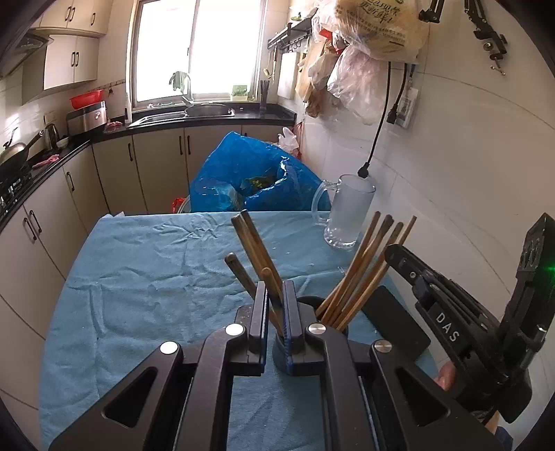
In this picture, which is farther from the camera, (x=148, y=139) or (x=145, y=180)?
(x=145, y=180)

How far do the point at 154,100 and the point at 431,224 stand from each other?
6.887ft

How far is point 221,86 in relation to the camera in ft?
4.885

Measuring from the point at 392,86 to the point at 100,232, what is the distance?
862 mm

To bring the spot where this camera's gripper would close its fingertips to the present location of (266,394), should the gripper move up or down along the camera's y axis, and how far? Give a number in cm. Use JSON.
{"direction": "down", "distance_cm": 18.0}

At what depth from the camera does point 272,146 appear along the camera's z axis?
0.729 meters

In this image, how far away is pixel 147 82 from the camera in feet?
4.182

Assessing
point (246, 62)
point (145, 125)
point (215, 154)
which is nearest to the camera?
point (215, 154)

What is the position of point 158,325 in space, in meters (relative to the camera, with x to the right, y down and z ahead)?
(-0.182, 0.145, 0.273)

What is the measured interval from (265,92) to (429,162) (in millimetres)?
1506

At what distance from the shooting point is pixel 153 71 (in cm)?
123.0

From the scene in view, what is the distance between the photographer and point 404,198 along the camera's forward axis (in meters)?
0.484

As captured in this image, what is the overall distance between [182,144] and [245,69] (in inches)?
36.48

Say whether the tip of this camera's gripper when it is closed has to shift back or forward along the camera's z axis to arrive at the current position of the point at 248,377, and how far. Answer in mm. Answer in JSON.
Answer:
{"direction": "forward", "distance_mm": 108}

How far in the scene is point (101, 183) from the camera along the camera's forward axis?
45.76 inches

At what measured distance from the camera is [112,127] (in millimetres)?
1110

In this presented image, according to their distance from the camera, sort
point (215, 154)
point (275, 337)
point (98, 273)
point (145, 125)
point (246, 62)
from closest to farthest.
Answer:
point (275, 337), point (98, 273), point (215, 154), point (145, 125), point (246, 62)

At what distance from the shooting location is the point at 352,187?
41.7 cm

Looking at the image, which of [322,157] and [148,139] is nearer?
[322,157]

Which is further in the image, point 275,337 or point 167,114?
point 167,114

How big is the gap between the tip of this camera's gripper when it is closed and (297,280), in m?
0.261

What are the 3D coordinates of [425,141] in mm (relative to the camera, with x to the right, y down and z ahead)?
(357, -217, 383)

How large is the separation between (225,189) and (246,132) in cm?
72.4

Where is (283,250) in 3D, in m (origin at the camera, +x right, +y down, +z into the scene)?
(0.016, 0.038, 0.438)

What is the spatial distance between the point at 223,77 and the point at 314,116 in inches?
45.03

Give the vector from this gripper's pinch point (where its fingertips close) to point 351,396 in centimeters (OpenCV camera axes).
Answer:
(2.1, 1.1, -8.7)

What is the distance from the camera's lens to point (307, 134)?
106.8 cm
